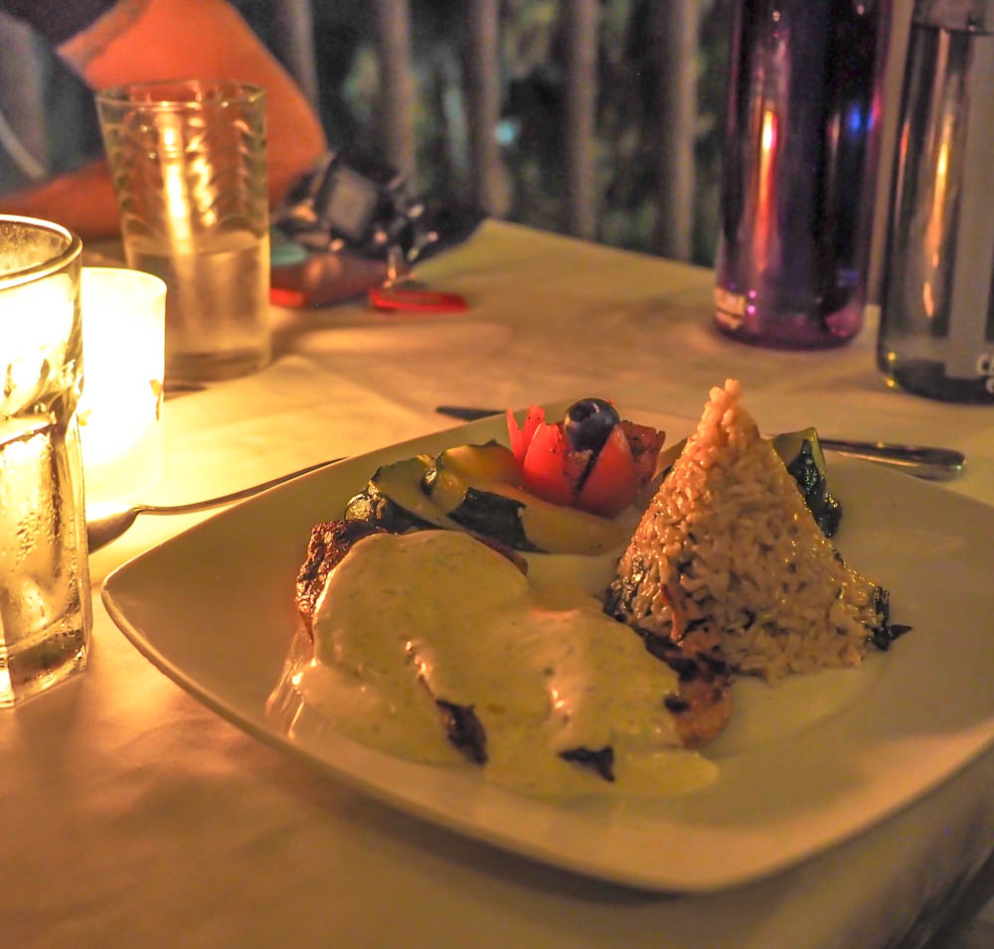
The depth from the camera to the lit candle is 70.1 centimeters.
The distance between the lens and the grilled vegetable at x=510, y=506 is 63.0 centimeters.
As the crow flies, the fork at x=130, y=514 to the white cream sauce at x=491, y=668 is 18.9 centimeters.
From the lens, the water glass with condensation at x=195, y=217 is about 81.1 centimeters away.
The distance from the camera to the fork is 66.4 centimeters.
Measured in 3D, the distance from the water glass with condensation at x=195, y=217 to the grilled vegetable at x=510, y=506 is 25.6 centimeters.
